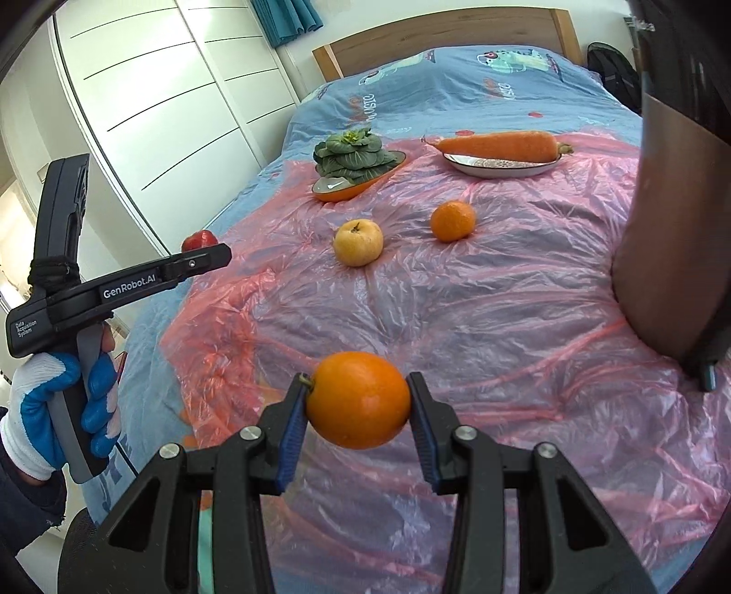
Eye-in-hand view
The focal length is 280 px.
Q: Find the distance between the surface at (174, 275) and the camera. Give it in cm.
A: approx. 13.9 cm
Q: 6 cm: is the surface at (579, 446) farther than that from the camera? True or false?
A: true
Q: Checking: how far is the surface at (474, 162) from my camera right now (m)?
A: approx. 0.340 m
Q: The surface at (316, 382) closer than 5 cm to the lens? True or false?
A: false
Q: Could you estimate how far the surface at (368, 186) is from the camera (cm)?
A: approx. 38.5 cm
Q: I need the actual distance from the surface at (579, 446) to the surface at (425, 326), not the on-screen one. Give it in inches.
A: approx. 5.4 in
